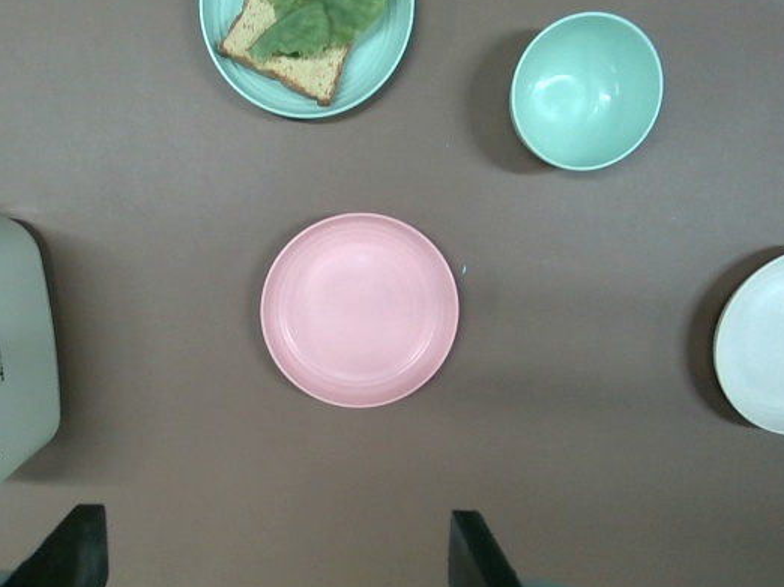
* **offset to the pink plate at (359, 301), gripper frame:** Right: 2 inches, up: 2 inches, forward: 17 inches.
